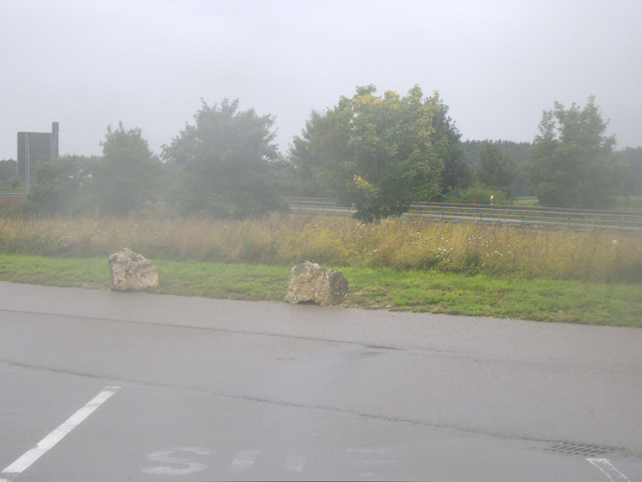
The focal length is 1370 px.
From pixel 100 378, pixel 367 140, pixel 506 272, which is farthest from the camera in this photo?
pixel 367 140

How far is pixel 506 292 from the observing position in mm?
19312

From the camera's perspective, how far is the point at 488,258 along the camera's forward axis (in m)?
21.5

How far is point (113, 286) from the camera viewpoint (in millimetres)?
23657

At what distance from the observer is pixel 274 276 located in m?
22.8

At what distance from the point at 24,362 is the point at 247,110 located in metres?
63.9

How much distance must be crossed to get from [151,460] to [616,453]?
3.02m

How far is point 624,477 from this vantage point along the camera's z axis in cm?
819

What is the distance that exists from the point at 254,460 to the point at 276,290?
41.5 feet

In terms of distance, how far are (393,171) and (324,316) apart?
3822 cm

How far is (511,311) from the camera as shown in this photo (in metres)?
17.8

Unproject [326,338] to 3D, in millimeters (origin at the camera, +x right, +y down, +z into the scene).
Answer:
(57, 1102, 15711)

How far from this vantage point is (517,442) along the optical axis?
31.2ft

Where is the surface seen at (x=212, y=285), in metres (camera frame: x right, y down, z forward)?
(-1.80, 0.73, 22.68)

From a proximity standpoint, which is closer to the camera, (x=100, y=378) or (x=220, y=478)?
(x=220, y=478)

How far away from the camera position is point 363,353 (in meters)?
14.2

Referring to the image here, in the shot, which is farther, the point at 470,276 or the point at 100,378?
the point at 470,276

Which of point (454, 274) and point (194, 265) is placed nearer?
point (454, 274)

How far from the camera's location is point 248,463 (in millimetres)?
8622

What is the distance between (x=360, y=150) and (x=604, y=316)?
40.4 m

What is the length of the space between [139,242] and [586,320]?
13020 millimetres

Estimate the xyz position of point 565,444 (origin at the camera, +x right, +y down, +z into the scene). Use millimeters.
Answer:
(1670, 1377, 9414)

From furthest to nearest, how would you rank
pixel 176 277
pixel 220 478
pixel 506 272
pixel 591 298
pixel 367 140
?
pixel 367 140
pixel 176 277
pixel 506 272
pixel 591 298
pixel 220 478
